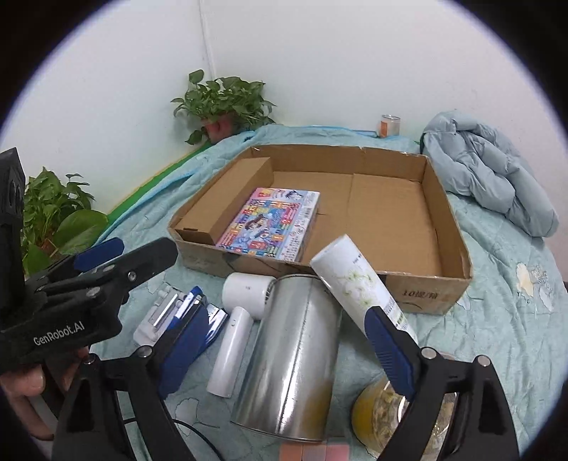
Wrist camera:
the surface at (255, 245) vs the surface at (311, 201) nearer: The surface at (255, 245)
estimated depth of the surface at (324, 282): 19.7cm
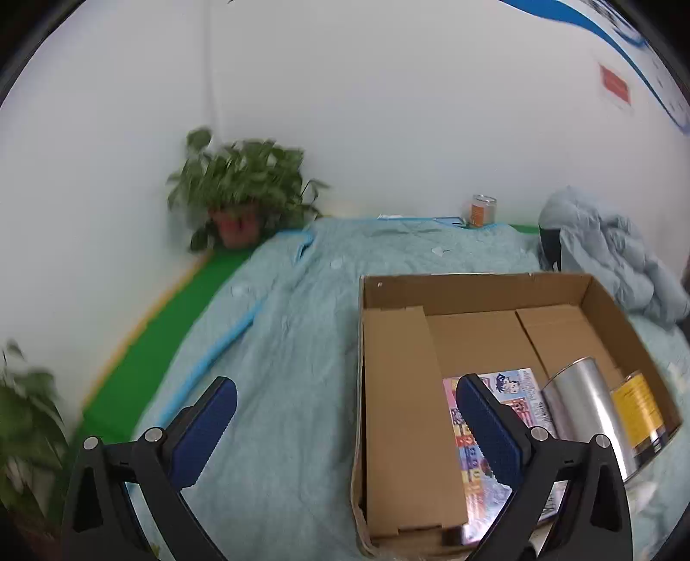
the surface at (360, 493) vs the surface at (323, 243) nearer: The surface at (360, 493)
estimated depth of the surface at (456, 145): 71.6cm
